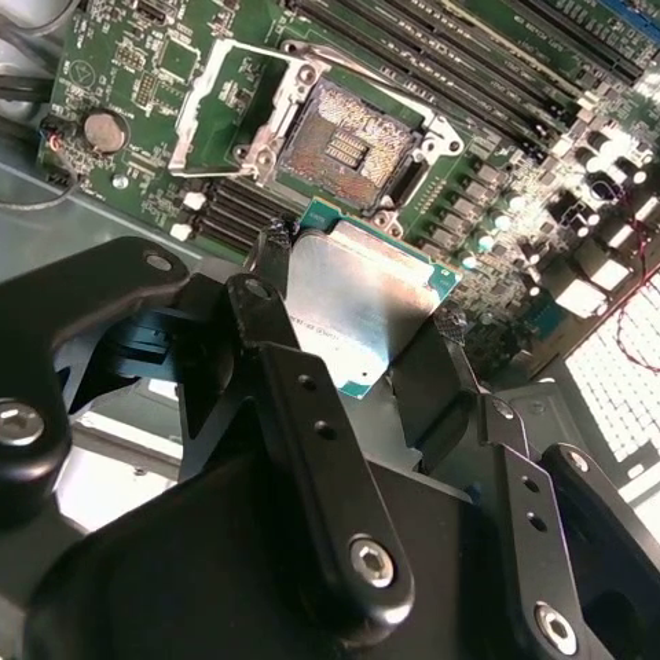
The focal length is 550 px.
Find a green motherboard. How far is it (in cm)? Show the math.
Location: (470, 127)
Opposite edges: (50, 171), (652, 171)
Apparent size = 652 − 50 = 602 px
Actual size ≈ 31.7 cm
Distance from the camera = focal length × actual size ÷ apparent size = 550 × 31.7 ÷ 602 = 29.0 cm
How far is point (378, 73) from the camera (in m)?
0.257
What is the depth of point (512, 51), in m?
0.248
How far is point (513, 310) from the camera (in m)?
0.335
